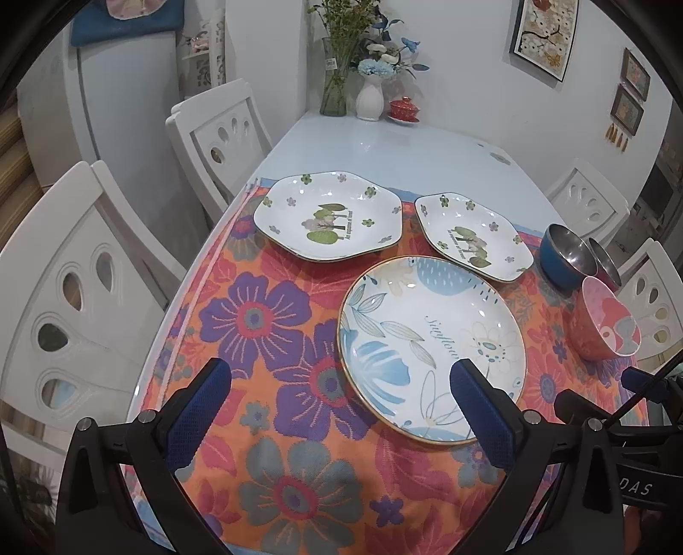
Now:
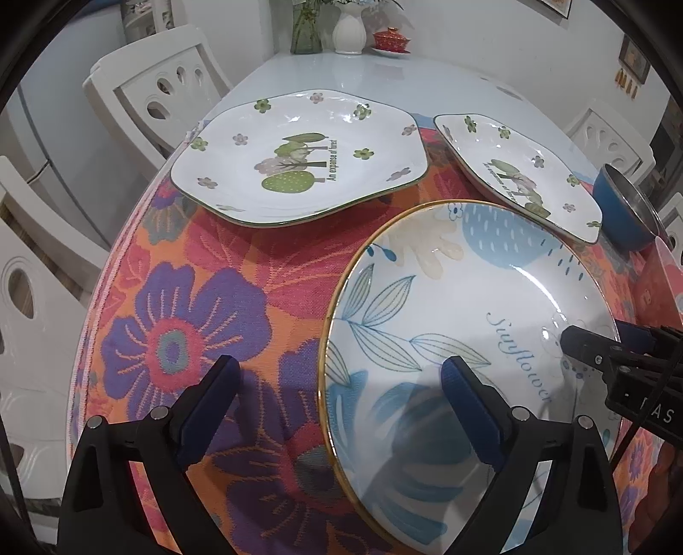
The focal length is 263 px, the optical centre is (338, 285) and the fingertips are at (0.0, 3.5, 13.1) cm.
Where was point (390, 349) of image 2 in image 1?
[370, 325]
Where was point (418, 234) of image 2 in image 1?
[390, 272]
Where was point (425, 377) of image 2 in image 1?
[387, 340]
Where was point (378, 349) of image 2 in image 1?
[364, 323]
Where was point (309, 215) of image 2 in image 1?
[334, 258]
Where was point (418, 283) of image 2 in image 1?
[388, 297]
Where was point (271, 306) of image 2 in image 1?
[312, 301]
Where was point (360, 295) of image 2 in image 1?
[357, 297]
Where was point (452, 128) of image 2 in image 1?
[428, 206]
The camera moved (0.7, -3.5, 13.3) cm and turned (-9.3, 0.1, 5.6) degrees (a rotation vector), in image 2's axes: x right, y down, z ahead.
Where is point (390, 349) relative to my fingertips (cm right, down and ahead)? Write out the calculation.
Same point in image 1: (370, 325)
Lens distortion: small
With the camera's turn undone = (370, 325) rotated by (9.3, -0.1, -5.6) degrees = (371, 279)
Shift in y = 279 - 349 = -70 px
Pixels from centre = 279 - 285 = -6 px
Depth = (focal length · move down - pixels from centre · move ahead) / shift = (263 · (-3.5) - (-6) · 13.3) / (-70) = (-920.5 - (-79.8)) / (-70) = -840.7 / (-70) = 12.0 cm
Right of the camera = (x - centre x) · depth / focal length = (390 - 338) · 12.0 / 263 = 2.4 cm
Down from the camera = (y - centre y) · depth / focal length = (349 - 285) · 12.0 / 263 = 2.9 cm
Offset = (right, down, depth) - fingertips = (2.4, 2.9, 12.0) - (0.0, 3.5, 13.1) = (2.4, -0.6, -1.1) cm
Between the fingers? maybe
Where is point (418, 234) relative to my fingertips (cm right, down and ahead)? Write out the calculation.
Same point in image 1: (390, 272)
Lens distortion: too large to triangulate
Estimated depth ≈ 13.4 cm
Right of the camera ≈ 4.3 cm
Down from the camera ≈ -2.7 cm
Offset = (right, down, depth) - fingertips = (4.3, -2.7, 13.4) - (0.0, 3.5, 13.1) = (4.3, -6.2, 0.3) cm
Between the fingers? no
